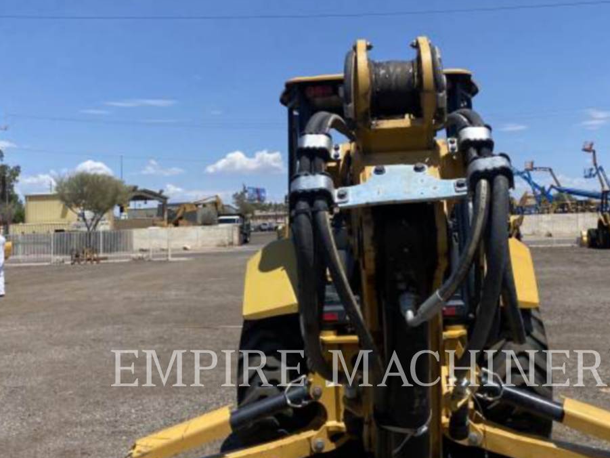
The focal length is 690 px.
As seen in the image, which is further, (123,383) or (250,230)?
(250,230)

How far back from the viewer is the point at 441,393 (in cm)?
282

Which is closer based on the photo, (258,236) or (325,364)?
(325,364)

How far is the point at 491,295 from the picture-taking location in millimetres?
2137

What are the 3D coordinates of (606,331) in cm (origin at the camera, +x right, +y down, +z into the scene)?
(405, 138, 912)

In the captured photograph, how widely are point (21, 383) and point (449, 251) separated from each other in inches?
250

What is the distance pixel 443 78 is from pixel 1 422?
5263 millimetres

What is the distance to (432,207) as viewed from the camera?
8.06 feet

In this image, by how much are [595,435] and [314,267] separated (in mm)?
2418

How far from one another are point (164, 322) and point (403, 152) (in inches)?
364

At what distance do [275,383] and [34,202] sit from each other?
243 feet

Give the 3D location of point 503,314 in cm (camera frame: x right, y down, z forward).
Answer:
(72, 31, 250)

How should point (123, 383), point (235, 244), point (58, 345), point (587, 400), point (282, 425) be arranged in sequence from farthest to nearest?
point (235, 244), point (58, 345), point (123, 383), point (587, 400), point (282, 425)

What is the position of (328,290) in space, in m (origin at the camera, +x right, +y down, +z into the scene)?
(0.14, 0.37, 4.16)

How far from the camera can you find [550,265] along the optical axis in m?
21.1

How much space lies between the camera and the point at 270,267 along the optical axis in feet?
15.2

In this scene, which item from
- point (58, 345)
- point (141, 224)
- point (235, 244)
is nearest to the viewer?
point (58, 345)

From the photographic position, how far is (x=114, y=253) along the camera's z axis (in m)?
37.3

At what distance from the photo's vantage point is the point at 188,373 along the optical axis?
7676mm

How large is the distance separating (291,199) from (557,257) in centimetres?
2503

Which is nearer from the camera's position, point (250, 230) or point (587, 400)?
point (587, 400)

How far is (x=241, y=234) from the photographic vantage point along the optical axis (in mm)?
50298

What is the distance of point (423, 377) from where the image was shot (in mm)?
2496
